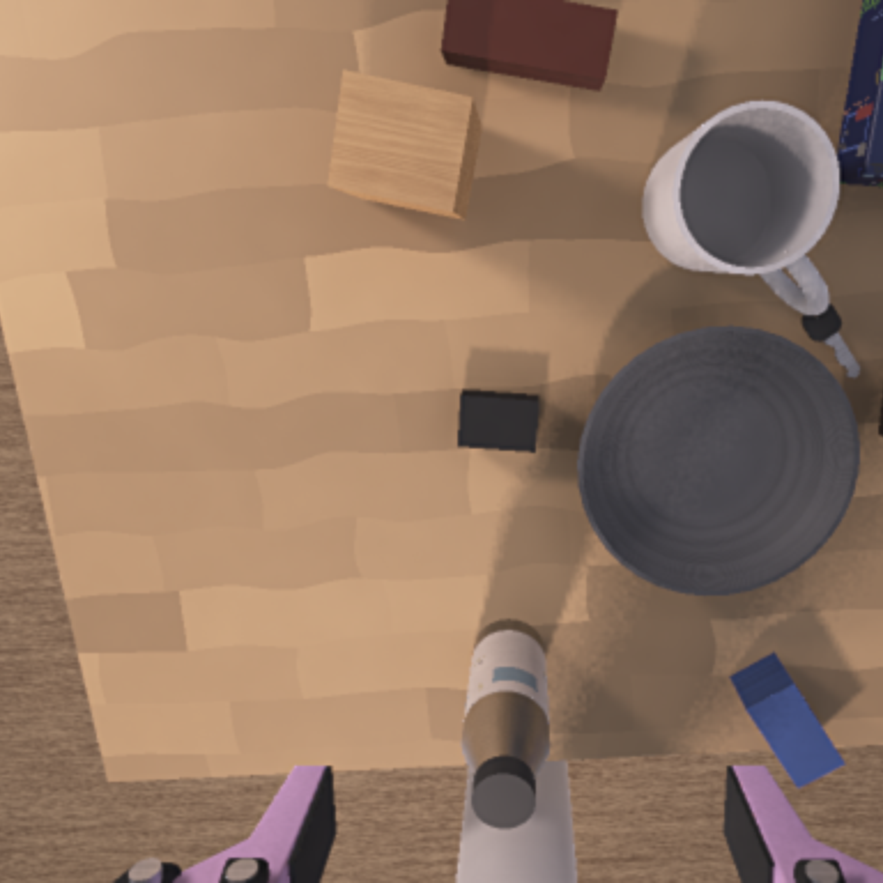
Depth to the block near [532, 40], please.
36.8 centimeters.
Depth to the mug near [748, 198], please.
40.6 centimeters.
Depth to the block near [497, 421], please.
42.1 centimeters.
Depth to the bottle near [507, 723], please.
37.3 centimeters.
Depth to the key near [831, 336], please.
42.3 centimeters.
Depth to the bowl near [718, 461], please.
44.1 centimeters.
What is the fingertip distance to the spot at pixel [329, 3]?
39.9 centimeters.
